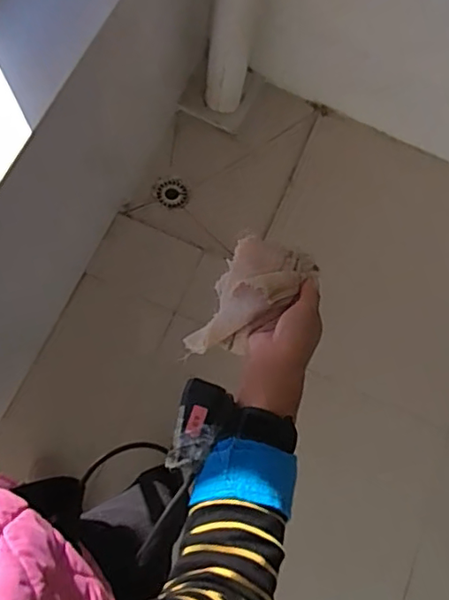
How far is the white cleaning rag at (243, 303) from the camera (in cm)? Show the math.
Edges: (254, 234), (186, 356)
Actual size ~ 14.1 cm
Size in pixels = sqrt((254 - 186)**2 + (356 - 234)**2) = 140 px
Focal length ~ 560 px
Distance = focal length * actual size / size in pixels = 560 * 14.1 / 140 = 56.4 cm
